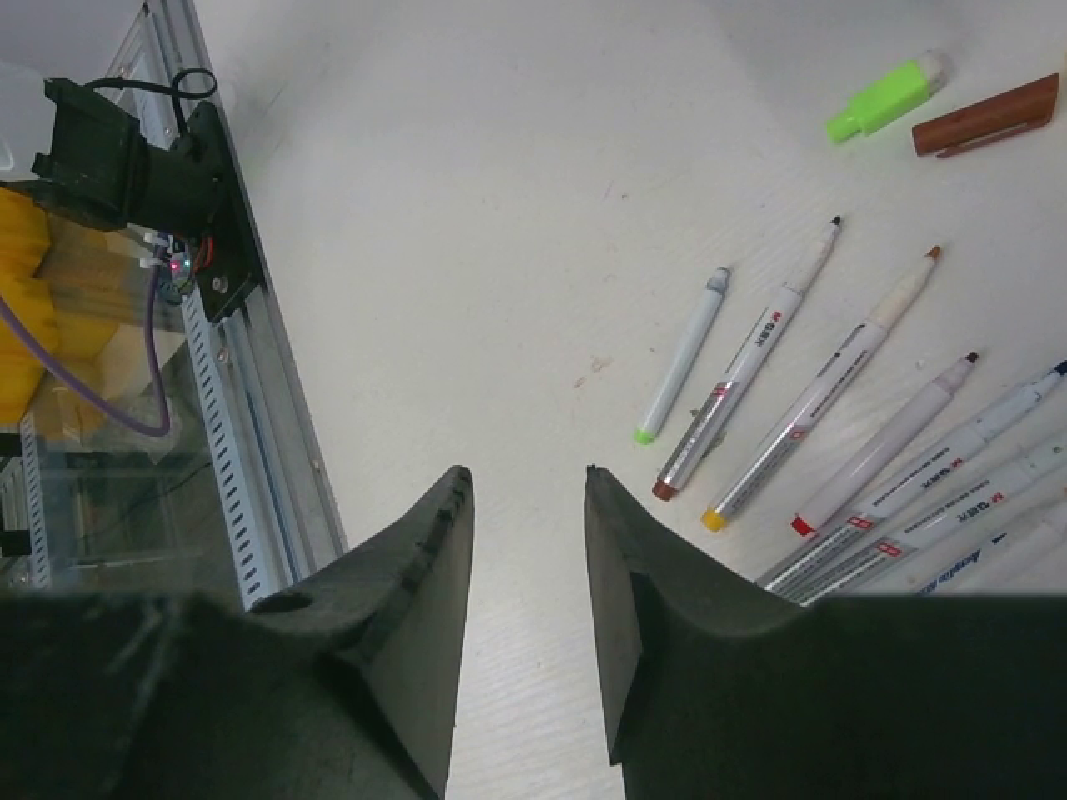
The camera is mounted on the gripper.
Q1. Judging by the image, how wide do you think the green pen is in centimeters?
A1. 1.5

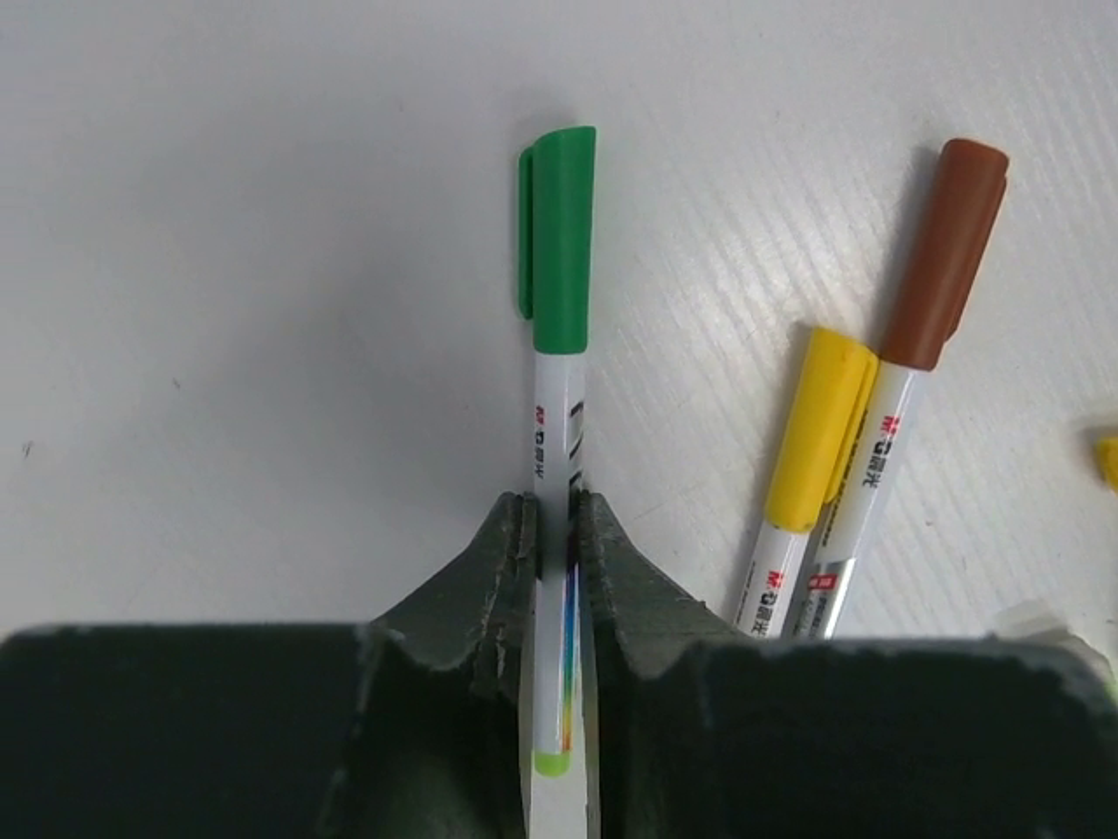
Q2. Judging by the image, how wide do you think the yellow pen cap is in centimeters?
A2. 1.4

